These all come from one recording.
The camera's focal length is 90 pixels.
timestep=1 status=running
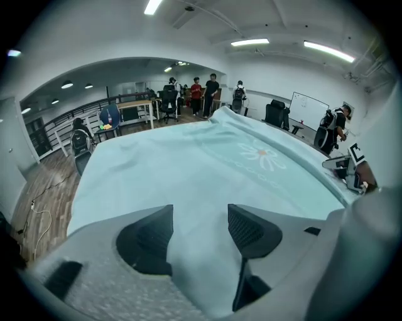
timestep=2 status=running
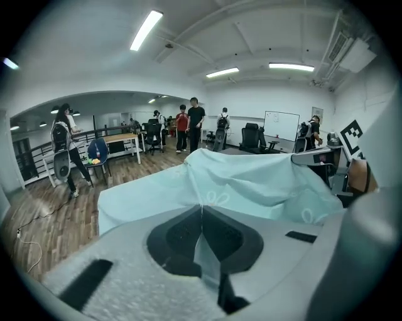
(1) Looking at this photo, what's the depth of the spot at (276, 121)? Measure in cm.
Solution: It's about 264.2 cm away.
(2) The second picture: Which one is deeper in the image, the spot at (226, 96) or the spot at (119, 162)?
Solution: It would be the spot at (226, 96).
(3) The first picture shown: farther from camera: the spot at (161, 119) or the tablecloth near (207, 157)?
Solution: The spot at (161, 119) is further away.
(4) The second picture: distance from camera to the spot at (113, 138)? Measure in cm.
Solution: 177.1 cm, roughly.
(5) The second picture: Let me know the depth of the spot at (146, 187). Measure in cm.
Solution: 38.5 cm or so.
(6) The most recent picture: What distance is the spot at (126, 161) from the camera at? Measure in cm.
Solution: I'd estimate 229.2 cm.
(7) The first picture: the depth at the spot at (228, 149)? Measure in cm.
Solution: Approximately 27.6 cm.
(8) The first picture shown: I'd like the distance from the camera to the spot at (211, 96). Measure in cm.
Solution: 310.1 cm, roughly.
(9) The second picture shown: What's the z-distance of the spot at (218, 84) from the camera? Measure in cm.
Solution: Close to 380.3 cm.
